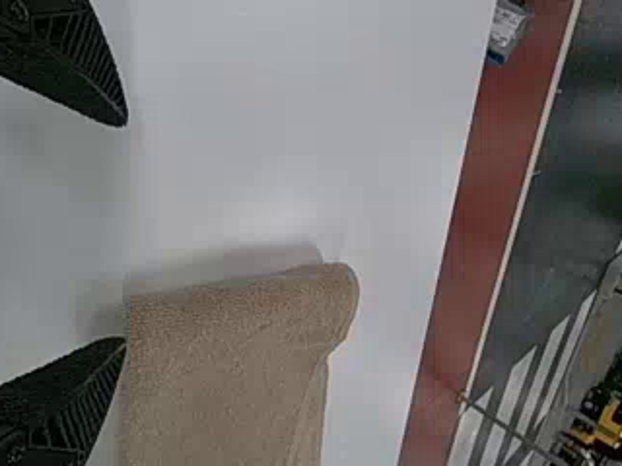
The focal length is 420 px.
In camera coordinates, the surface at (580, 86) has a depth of 284.4 centimetres.
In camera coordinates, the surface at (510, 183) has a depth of 260.6 centimetres.
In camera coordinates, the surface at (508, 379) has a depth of 413.9 centimetres.
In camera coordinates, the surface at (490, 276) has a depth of 291.9 centimetres.
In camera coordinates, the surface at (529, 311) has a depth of 384.0 centimetres.
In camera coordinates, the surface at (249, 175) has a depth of 27.5 centimetres.
